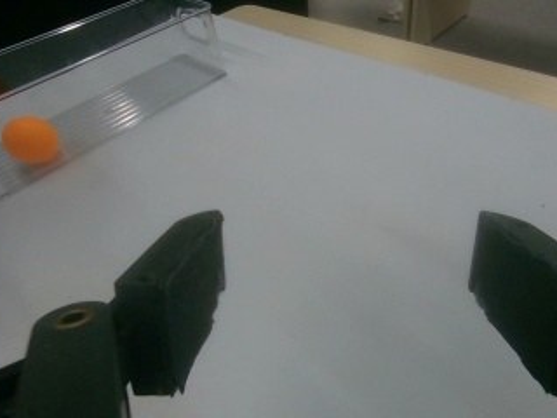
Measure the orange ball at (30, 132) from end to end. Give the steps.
Physical size ≈ 4.2 cm
Edge pixels: (30, 115), (30, 164)
Size in pixels = 164 − 115 = 49 px
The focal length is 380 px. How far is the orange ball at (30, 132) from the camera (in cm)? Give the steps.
Depth = focal length × physical size ÷ size in pixels = 380 × 4.2 ÷ 49 = 32.6 cm
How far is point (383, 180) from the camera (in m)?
0.289
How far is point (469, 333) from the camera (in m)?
0.203
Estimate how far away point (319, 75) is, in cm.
40.7
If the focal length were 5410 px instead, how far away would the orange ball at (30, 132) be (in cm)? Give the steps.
Depth = focal length × physical size ÷ size in pixels = 5410 × 4.2 ÷ 49 = 463.7 cm
